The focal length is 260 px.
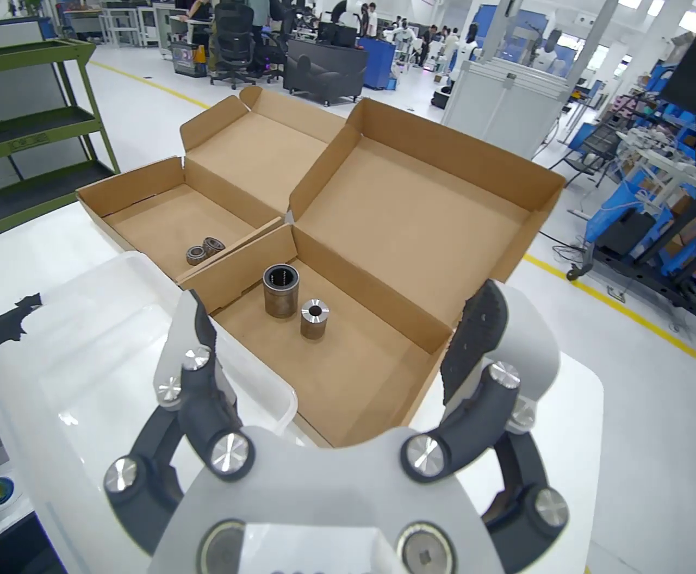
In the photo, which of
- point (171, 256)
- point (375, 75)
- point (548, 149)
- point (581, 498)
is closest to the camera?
point (581, 498)

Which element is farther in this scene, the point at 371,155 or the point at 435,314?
the point at 371,155

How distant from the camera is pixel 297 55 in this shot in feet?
9.584

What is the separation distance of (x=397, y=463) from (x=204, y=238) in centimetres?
52.2

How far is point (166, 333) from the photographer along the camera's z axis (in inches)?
14.19

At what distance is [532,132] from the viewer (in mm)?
2133

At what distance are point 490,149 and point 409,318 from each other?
0.842 ft

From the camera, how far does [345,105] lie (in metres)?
3.284

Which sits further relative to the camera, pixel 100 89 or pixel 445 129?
pixel 100 89

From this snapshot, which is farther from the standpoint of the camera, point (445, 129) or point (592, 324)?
point (592, 324)

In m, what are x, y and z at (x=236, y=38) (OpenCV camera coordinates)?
(-1.152, -2.652, 2.732)

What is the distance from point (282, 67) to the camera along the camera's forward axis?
3644 mm

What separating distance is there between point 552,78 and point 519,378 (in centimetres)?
283.9

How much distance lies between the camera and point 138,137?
184.7 cm

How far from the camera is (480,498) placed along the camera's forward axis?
27.3 cm

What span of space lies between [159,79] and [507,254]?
4137 mm

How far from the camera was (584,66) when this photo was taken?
1.751 metres

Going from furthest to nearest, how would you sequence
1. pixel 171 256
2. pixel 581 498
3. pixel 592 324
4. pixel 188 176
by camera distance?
pixel 592 324
pixel 188 176
pixel 171 256
pixel 581 498

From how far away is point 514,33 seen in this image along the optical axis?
6.601ft

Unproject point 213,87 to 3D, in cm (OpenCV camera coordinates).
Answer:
(-147.5, -219.4, 290.6)

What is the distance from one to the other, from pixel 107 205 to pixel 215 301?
334 millimetres

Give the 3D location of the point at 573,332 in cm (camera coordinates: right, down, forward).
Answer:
(123.2, 29.6, 128.8)

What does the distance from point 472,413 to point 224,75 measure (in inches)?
169.35
